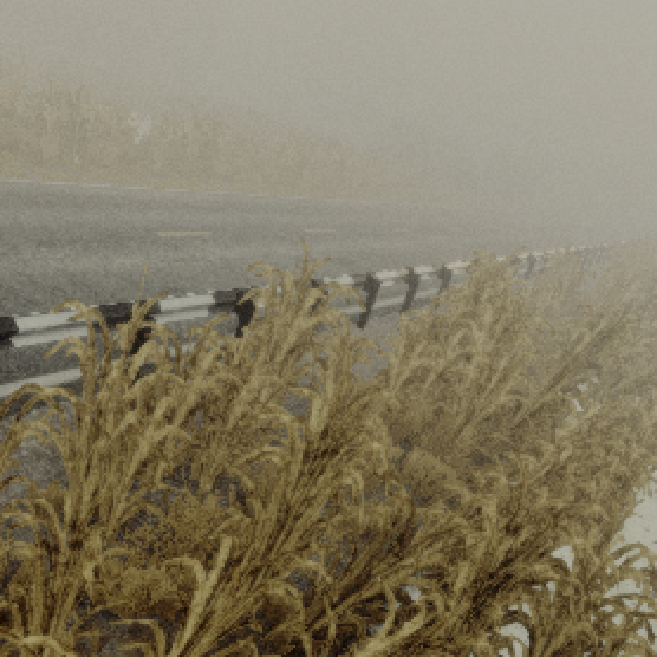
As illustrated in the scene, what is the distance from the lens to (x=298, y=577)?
584cm

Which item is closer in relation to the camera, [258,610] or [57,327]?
[258,610]

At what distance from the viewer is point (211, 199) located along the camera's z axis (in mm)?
19735

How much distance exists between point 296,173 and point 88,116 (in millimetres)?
10982

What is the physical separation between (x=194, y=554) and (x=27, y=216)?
8.83 m

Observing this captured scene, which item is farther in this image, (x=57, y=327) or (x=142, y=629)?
(x=57, y=327)

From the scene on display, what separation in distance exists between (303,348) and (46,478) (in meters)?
3.16

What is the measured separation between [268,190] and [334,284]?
1819 centimetres

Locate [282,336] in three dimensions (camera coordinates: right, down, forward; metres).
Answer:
(-0.52, 0.10, 7.84)

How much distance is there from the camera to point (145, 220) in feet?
48.0

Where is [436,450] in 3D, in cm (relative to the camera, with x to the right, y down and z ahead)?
(114, 138, 859)

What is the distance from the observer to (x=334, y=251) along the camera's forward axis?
58.7 feet

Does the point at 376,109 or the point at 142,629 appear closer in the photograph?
the point at 142,629

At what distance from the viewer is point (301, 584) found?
5.77m

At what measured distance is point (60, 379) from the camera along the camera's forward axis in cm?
725

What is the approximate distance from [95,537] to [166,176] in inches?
772

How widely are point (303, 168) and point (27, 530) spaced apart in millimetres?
26700

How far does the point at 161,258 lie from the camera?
12374 mm

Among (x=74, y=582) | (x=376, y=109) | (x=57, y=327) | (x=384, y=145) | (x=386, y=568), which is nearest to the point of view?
(x=74, y=582)

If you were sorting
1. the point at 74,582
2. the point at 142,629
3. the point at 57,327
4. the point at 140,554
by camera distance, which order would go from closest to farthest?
1. the point at 74,582
2. the point at 142,629
3. the point at 140,554
4. the point at 57,327
